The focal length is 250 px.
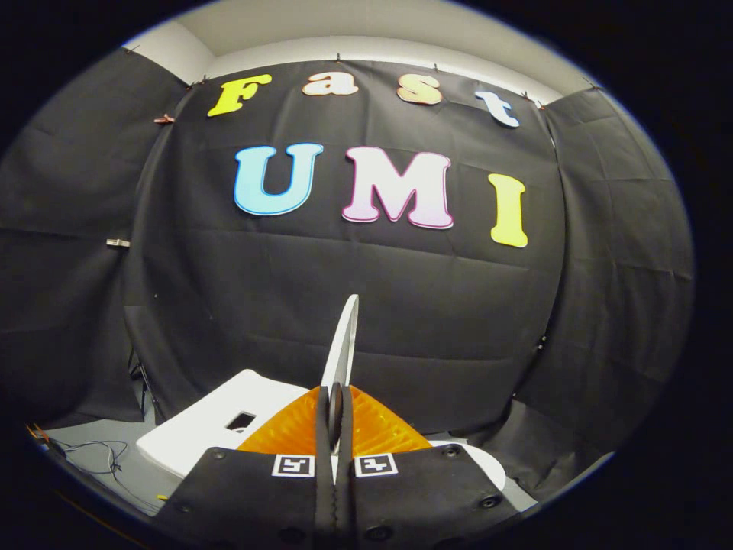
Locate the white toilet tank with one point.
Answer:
(208, 431)

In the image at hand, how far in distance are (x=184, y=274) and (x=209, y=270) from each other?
127mm

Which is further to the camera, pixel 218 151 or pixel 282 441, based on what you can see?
pixel 218 151

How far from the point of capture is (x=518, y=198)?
0.75 metres

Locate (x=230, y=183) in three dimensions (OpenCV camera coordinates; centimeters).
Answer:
(-47.7, -38.8, 75.4)

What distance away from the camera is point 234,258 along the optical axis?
2.438 feet

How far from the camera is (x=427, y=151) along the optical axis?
29.83 inches

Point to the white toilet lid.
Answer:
(343, 344)

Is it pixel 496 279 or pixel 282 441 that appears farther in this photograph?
pixel 496 279

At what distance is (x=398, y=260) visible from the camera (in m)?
0.74

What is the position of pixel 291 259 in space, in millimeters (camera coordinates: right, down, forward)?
(-229, -57, 741)

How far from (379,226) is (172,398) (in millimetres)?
1201

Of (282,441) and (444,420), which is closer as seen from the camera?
(282,441)

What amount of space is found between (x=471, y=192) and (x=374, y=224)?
36.1 centimetres

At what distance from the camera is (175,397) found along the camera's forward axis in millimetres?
731

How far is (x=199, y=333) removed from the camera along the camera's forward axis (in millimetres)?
737

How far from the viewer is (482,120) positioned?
770mm

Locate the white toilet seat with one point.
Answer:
(485,464)

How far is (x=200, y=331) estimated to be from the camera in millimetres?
737

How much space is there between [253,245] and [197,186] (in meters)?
0.41
